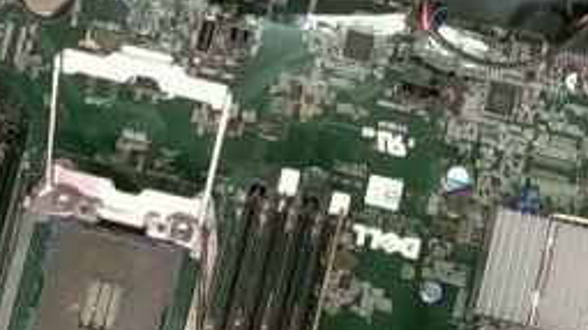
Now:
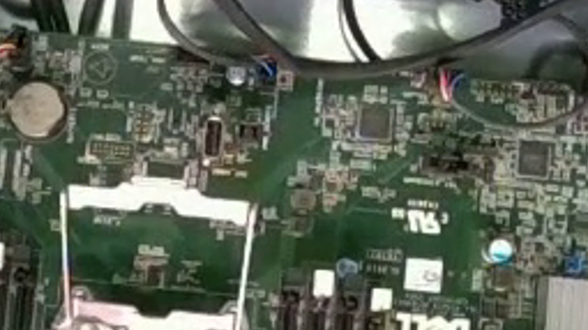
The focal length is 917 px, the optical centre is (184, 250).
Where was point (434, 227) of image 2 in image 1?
[400, 149]
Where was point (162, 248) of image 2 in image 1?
[145, 134]
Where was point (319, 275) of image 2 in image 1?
[285, 174]
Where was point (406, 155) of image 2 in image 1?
[384, 80]
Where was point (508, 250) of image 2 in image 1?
[465, 179]
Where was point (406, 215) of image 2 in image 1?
[376, 135]
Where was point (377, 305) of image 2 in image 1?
[335, 209]
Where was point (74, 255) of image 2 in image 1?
[62, 127]
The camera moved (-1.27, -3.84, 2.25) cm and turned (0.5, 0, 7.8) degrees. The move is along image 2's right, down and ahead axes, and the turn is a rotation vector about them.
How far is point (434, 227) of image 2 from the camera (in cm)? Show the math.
Match in image 1: (400, 149)
Lens distortion: small
Without the rotation = (400, 149) rotated by (-0.5, 0, -7.8) degrees = (385, 129)
Disparity in y = 129 - 227 = -98 px
Pixels from centre = 129 - 250 = -121 px
Depth = (focal length × move down - pixels from centre × move ahead) / disparity = (917 × (-3.84) - (-121) × 2.25) / (-98) = (-3521.28 - (-272.25)) / (-98) = -3249.03 / (-98) = 33.2 cm
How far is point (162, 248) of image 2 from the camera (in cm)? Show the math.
Match in image 1: (145, 134)
Lens distortion: small
Without the rotation = (145, 134) rotated by (-0.5, 0, -7.8) degrees = (130, 148)
Disparity in y = 148 - 248 = -100 px
Pixels from centre = 148 - 250 = -102 px
Depth = (focal length × move down - pixels from centre × move ahead) / disparity = (917 × (-3.84) - (-102) × 2.25) / (-100) = (-3521.28 - (-229.5)) / (-100) = -3291.78 / (-100) = 32.9 cm
